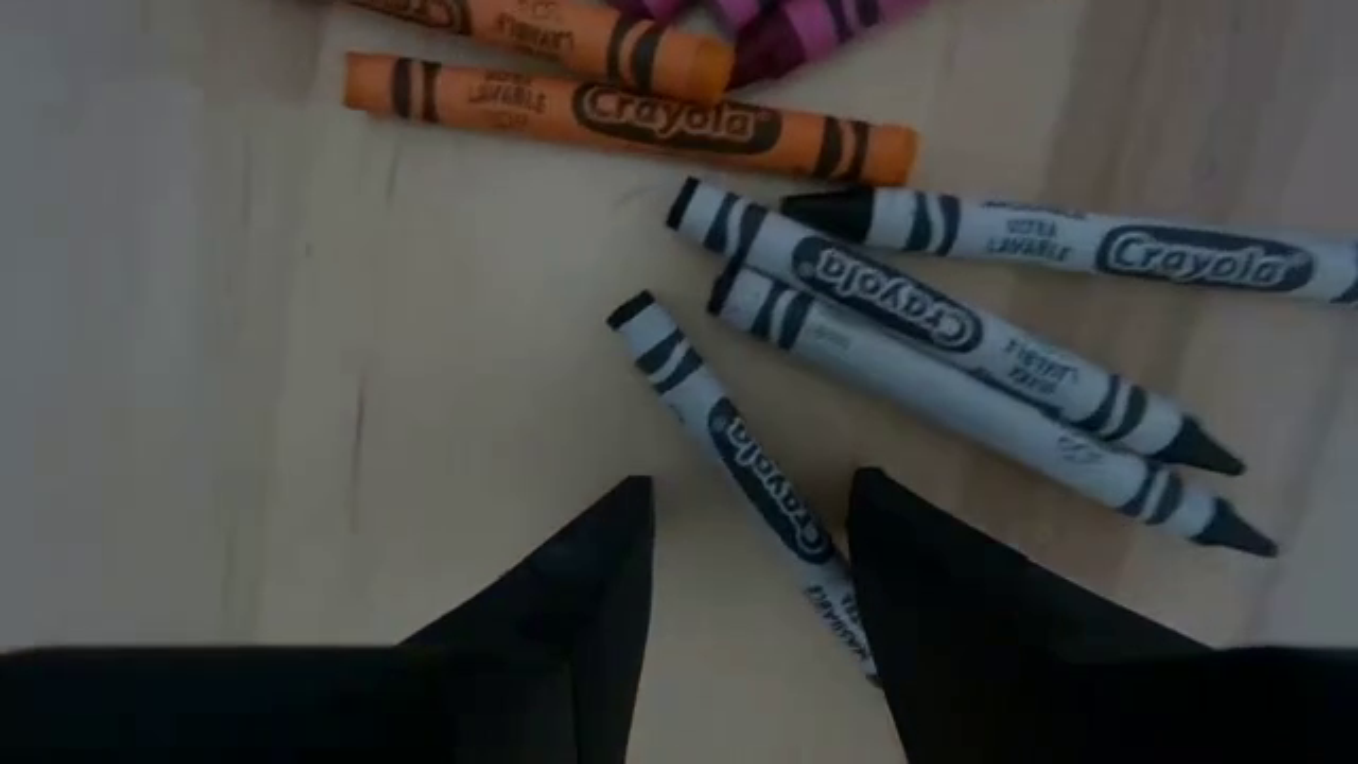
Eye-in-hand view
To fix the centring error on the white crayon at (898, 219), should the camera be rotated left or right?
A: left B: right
B: right
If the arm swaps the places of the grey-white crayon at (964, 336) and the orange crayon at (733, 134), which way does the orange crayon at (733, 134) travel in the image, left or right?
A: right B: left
A: right
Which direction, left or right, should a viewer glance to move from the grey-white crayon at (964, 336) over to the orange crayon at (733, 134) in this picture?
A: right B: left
B: left
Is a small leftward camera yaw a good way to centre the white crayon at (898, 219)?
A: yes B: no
B: no
